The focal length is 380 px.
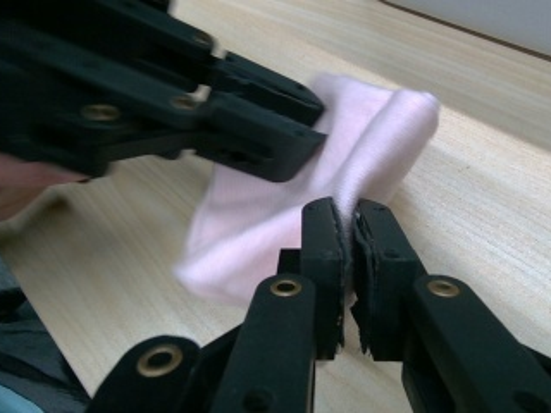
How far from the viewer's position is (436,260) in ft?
0.44

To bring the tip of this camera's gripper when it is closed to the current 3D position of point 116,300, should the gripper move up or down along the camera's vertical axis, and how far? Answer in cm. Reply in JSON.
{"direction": "down", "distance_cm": 3.4}

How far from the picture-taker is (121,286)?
0.17m

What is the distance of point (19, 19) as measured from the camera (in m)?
0.11

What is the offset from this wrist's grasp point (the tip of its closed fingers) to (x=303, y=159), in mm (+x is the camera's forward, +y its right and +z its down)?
(6, -11, -21)

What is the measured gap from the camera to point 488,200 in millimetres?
137

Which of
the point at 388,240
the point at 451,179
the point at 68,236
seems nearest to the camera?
the point at 388,240

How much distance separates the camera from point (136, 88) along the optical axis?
4.19 inches

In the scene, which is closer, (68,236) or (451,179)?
(451,179)

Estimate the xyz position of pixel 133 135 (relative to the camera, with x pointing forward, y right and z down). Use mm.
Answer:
(110, -40, -20)

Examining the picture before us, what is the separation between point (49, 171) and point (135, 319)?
71mm

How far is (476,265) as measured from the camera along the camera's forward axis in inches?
5.07

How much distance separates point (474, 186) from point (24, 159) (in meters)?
0.15

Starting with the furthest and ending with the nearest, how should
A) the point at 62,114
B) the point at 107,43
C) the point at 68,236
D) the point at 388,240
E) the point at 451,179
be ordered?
1. the point at 68,236
2. the point at 451,179
3. the point at 107,43
4. the point at 62,114
5. the point at 388,240

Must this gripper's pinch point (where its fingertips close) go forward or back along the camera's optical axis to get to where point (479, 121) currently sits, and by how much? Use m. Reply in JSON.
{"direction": "forward", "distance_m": 0.041}

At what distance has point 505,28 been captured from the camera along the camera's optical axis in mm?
156

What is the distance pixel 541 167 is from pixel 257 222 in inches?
4.52

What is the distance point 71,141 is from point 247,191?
0.175 ft

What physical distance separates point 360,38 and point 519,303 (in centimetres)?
14.7

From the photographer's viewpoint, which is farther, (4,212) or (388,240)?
(4,212)

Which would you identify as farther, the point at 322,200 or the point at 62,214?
the point at 62,214

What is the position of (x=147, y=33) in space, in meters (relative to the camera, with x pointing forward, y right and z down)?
(0.121, -0.040, -0.054)

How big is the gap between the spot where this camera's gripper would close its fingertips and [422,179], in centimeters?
5.8

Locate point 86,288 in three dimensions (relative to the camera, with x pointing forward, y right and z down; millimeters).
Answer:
(175, -83, 36)

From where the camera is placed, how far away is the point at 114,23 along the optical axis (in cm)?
11.8

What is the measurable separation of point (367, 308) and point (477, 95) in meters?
0.13

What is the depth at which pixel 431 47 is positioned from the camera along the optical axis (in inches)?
6.93
